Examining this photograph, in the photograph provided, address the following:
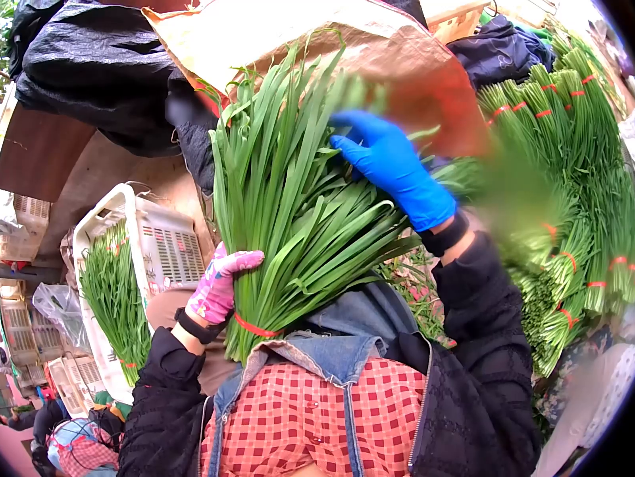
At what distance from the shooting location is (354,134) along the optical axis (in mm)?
278

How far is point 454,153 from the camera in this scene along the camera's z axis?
1.799ft

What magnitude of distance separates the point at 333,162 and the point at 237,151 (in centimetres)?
12.3

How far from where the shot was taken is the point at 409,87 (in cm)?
37.8

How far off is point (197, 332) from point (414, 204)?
31.5cm

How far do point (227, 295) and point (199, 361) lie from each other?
0.378 feet

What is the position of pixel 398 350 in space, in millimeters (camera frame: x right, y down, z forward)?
(113, 153, 297)

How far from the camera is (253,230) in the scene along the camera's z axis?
0.936 ft

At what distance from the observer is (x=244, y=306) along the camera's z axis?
30.5 centimetres

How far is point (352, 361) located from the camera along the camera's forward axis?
243 millimetres

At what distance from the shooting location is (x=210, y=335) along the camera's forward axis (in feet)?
0.98

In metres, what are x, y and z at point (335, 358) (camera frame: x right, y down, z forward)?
(0.023, 0.135, 0.252)

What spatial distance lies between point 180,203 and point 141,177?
0.952ft

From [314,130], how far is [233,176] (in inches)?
4.11

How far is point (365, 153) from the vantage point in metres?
0.24

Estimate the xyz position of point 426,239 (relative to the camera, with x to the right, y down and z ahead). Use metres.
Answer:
(0.123, 0.002, 0.254)

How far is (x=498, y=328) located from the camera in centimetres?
19.3

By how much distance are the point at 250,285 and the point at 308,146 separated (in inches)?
7.19
